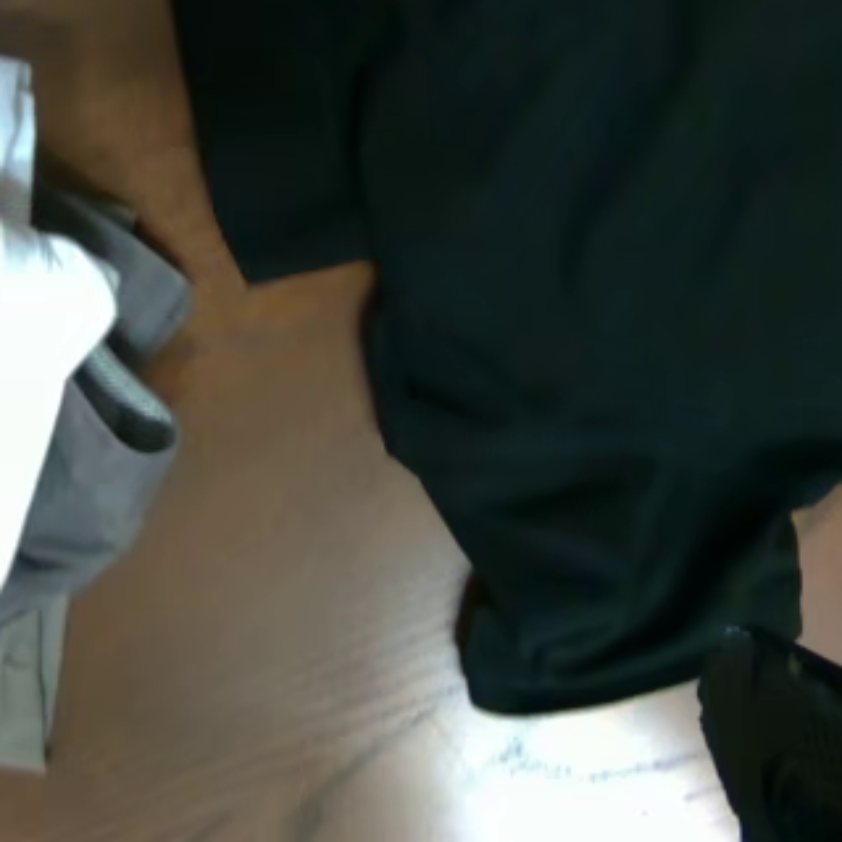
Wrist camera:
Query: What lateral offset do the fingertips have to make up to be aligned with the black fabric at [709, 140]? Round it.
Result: 18 cm right.
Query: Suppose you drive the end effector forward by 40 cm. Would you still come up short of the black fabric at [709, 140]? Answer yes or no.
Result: No.
